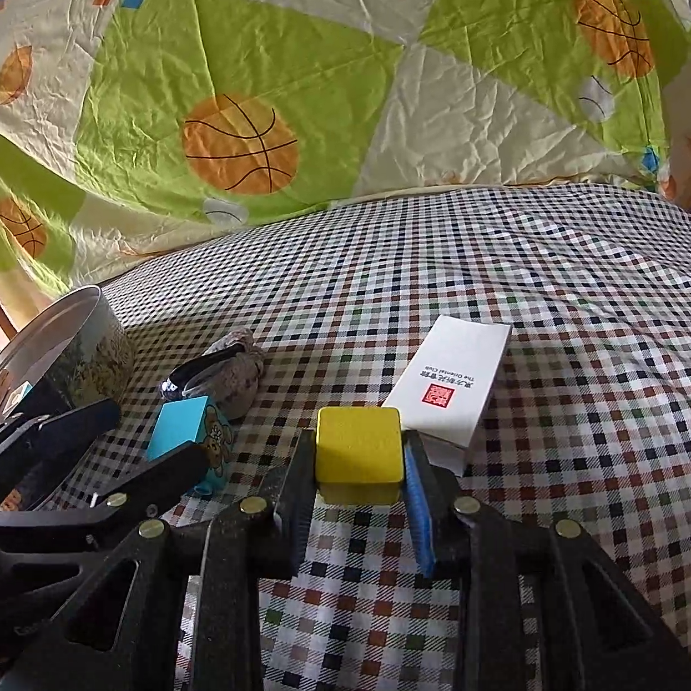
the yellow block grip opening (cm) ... 2.8
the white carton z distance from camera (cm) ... 13.9
